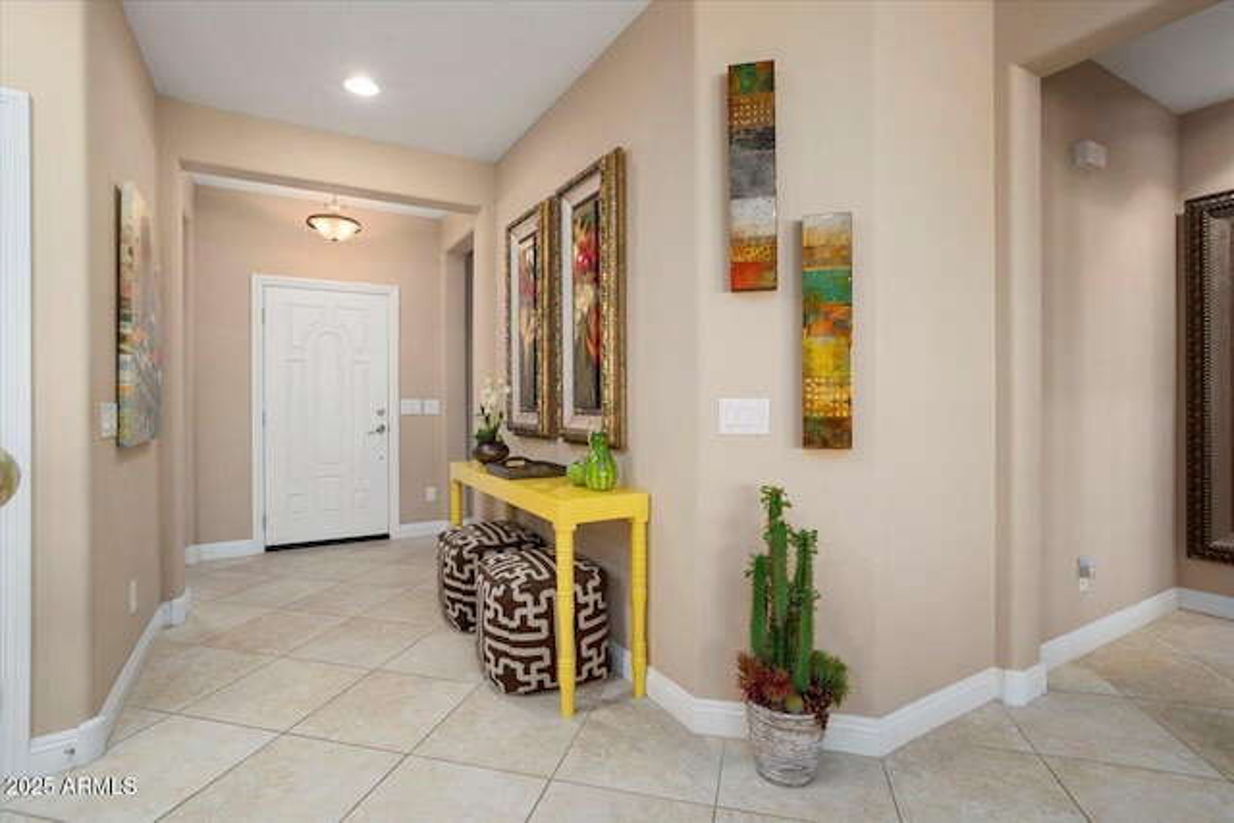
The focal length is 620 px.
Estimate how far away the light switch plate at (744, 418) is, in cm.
209.0
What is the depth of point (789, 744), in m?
1.78
